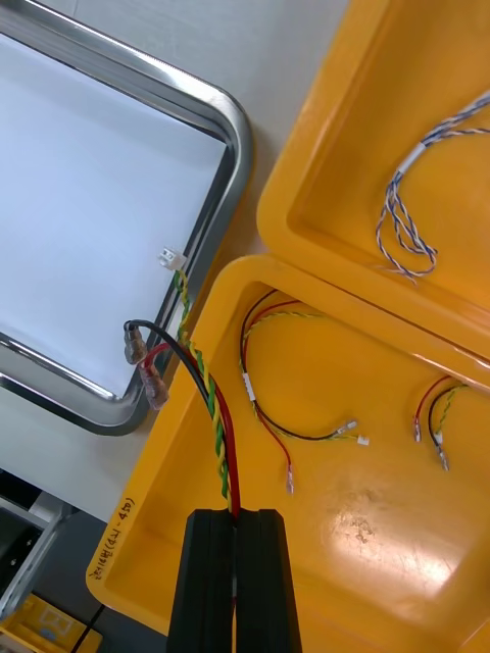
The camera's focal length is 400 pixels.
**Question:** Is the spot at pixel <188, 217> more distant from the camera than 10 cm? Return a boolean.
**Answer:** True

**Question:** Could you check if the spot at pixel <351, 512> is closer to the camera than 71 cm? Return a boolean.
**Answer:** True

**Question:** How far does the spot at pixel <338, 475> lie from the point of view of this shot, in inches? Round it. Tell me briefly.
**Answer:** The z-distance from the camera to the spot at pixel <338, 475> is 13 in.

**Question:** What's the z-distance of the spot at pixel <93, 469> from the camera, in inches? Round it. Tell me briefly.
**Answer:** In camera coordinates, the spot at pixel <93, 469> has a depth of 15 in.

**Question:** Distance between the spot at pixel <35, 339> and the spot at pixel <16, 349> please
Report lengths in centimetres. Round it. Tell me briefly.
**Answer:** Going straight from the spot at pixel <35, 339> to the spot at pixel <16, 349> covers 2 cm.

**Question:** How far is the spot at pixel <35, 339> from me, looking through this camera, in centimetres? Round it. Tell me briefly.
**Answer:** The spot at pixel <35, 339> appears at a camera distance of 33 cm.

